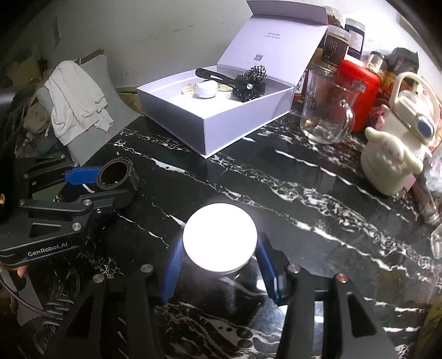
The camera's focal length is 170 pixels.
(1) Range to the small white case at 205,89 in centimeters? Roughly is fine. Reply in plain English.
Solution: It's 31 centimetres away.
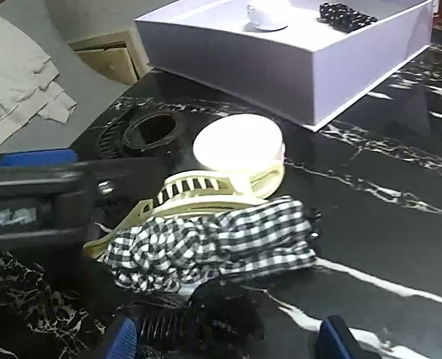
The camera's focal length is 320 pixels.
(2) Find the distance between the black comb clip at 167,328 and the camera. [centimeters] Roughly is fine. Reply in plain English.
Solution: Roughly 13 centimetres from the viewpoint.
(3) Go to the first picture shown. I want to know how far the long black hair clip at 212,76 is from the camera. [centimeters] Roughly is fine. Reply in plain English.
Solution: The camera is 32 centimetres from the long black hair clip at 212,76.
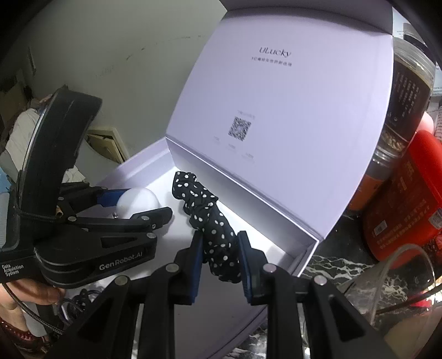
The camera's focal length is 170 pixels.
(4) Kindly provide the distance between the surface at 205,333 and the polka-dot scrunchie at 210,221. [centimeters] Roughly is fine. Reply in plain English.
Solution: About 11 centimetres.
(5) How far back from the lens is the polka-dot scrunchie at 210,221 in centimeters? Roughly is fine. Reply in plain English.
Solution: Around 12 centimetres.
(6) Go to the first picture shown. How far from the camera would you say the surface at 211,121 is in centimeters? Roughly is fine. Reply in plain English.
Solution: Maybe 18 centimetres.
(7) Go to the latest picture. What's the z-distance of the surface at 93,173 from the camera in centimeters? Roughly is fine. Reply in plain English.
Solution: Somewhere near 64 centimetres.
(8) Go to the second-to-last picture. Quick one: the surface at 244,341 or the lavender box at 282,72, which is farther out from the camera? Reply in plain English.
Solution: The lavender box at 282,72 lies farther out.
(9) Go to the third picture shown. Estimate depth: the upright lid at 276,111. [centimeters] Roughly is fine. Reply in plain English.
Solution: I'd estimate 13 centimetres.
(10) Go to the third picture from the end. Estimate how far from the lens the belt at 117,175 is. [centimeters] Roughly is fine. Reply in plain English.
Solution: It's roughly 17 centimetres from the lens.
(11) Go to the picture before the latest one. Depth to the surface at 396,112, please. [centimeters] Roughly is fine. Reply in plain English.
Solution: Roughly 21 centimetres from the viewpoint.
